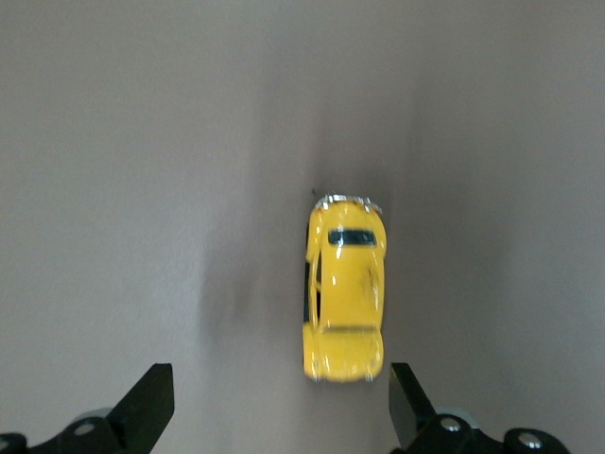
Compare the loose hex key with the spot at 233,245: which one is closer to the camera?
not in the image

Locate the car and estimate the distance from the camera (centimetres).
344,292, 19.3 centimetres

